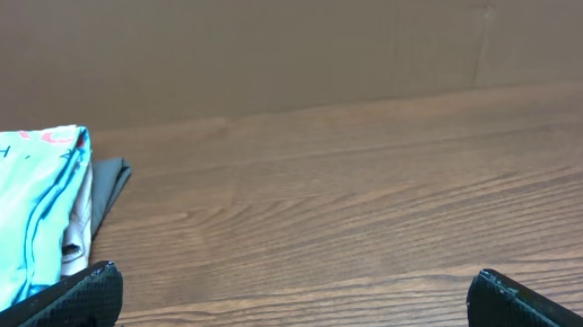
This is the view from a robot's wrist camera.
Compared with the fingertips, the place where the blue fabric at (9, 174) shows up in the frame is higher.
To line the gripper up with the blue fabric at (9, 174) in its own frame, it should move 10.2 in to the left and 3.5 in down.
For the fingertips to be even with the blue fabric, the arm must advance 8.4 in.
